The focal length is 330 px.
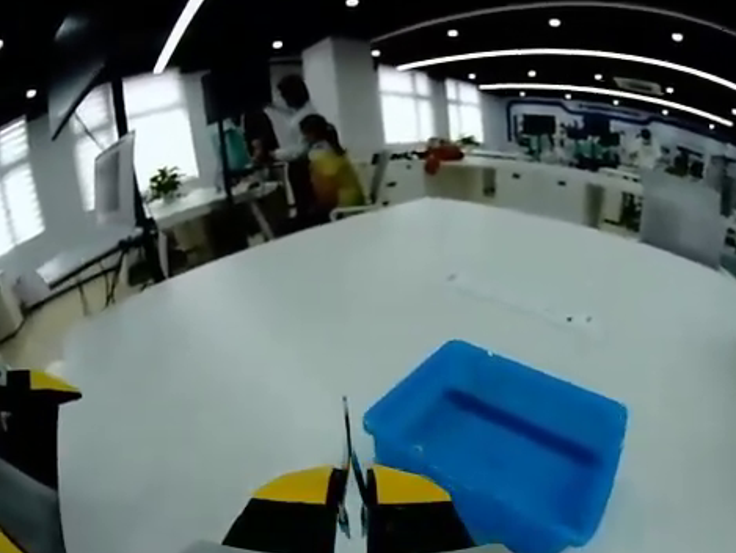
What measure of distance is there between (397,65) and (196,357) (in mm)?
5996

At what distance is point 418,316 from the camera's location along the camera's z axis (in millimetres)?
424

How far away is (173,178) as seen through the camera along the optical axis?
2.670 meters

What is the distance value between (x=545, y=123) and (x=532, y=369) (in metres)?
5.550

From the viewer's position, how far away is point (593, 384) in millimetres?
272

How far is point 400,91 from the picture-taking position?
5180 mm

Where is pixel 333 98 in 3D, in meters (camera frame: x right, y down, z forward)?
(-0.390, -2.186, 3.625)

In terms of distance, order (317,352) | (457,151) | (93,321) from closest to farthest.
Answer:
1. (317,352)
2. (93,321)
3. (457,151)

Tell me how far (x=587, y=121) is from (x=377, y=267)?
5424 millimetres

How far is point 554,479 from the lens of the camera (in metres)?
0.184

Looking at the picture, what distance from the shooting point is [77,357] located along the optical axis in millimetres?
370

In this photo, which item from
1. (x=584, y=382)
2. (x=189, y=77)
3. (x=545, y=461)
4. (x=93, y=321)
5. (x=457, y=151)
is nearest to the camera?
(x=545, y=461)

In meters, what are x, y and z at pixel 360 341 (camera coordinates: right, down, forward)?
(-0.009, 0.076, 0.381)

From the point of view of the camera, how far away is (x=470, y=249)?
646 millimetres

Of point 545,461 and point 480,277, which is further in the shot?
point 480,277

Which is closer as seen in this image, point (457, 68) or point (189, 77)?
point (189, 77)

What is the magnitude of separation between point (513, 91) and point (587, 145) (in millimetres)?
1961

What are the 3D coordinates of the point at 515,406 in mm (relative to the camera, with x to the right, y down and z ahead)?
(125, 106, 244)

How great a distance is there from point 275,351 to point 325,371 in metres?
0.076

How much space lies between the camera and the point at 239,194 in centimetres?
202.9

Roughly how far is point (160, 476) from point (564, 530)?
0.299 metres

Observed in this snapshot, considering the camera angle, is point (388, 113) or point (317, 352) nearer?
point (317, 352)

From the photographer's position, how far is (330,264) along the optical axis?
618 mm
